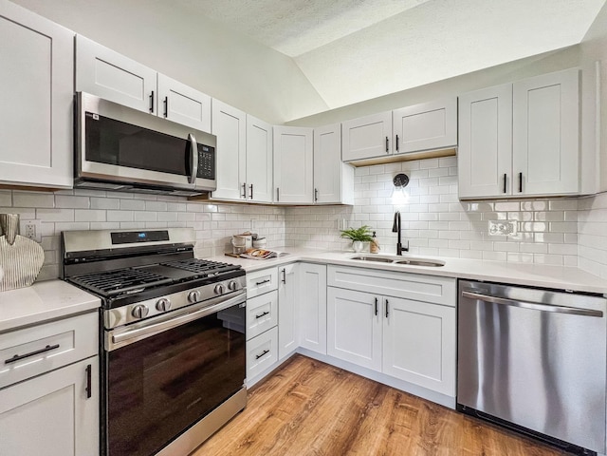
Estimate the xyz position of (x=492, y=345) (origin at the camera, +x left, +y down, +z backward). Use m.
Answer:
(-1.20, 0.75, -1.70)

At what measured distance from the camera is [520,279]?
160 centimetres

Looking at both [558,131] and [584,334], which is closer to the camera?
[584,334]

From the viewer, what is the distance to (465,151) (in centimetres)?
210

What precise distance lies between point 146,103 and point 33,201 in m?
0.85

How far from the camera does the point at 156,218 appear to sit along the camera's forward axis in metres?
2.06

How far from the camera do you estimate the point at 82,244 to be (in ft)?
5.31

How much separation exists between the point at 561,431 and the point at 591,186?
1.47 meters

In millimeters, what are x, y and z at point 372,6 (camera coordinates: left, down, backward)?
(-567, -1826, -2203)

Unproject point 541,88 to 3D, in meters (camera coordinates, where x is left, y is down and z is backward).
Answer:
(-1.63, -0.95, -1.83)

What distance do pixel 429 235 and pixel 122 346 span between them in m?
2.45

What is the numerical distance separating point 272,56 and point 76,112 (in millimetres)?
2113

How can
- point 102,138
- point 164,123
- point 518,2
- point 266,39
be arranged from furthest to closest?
point 266,39, point 518,2, point 164,123, point 102,138

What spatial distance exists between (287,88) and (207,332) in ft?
9.21

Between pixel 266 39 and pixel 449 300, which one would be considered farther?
pixel 266 39

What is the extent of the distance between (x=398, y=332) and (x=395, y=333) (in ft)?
0.10

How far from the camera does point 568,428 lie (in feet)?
4.94

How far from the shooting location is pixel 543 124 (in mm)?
1834

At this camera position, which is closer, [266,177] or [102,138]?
[102,138]

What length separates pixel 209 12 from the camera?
217 centimetres

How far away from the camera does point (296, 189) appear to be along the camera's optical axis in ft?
9.32

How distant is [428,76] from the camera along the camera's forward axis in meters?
2.80

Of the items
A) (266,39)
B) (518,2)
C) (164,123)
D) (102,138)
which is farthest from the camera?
(266,39)
